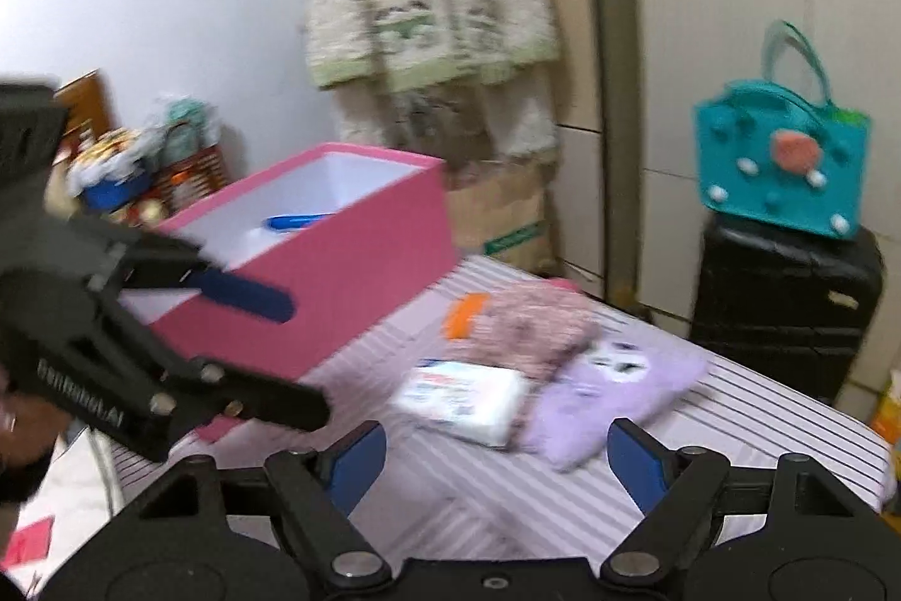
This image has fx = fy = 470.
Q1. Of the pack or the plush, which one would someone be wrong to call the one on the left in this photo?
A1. the plush

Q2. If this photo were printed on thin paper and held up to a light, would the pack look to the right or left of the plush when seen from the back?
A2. right

